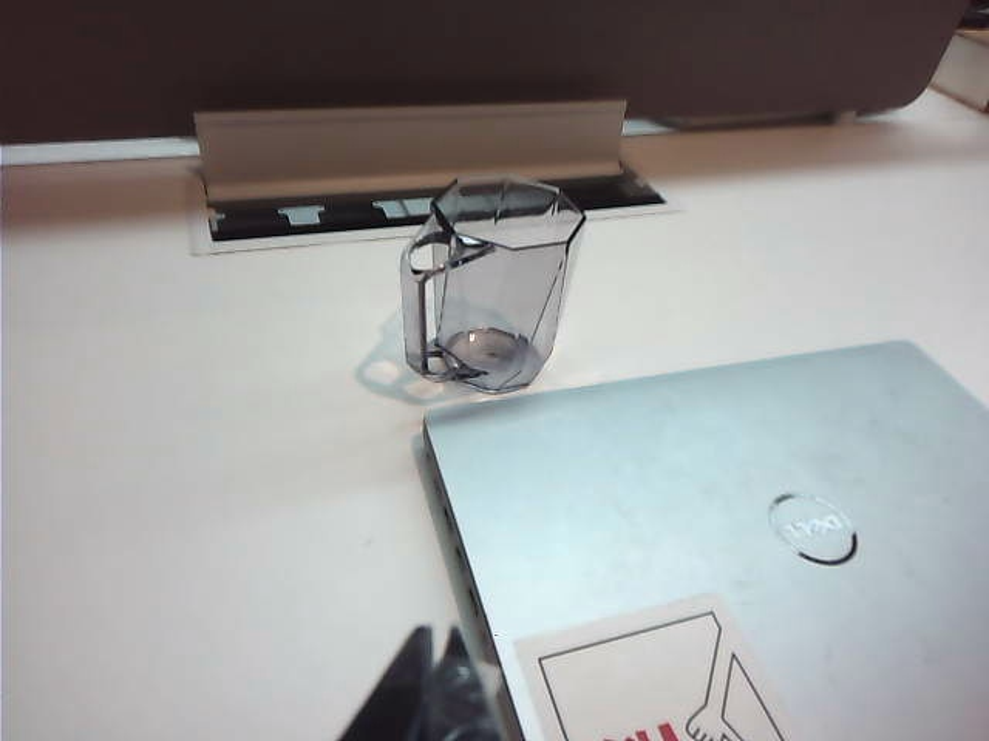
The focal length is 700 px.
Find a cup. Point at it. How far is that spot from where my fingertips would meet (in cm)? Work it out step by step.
Where the fingertips would meet: at (439, 653), depth ≈ 9.5 cm
Cup: at (492, 284), depth ≈ 35.5 cm
Forward = object depth − fingertip depth = 35.5 − 9.5 = 26.0 cm
Right of the fingertips ≈ 0.1 cm
Down from the fingertips ≈ -8.2 cm
Straight-line distance = √(forward² + right² + down²) = √(26.0² + 0.1² + (-8.2)²) = 27.3 cm
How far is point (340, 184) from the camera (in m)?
0.585
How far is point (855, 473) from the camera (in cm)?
36.5
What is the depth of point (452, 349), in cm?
38.7
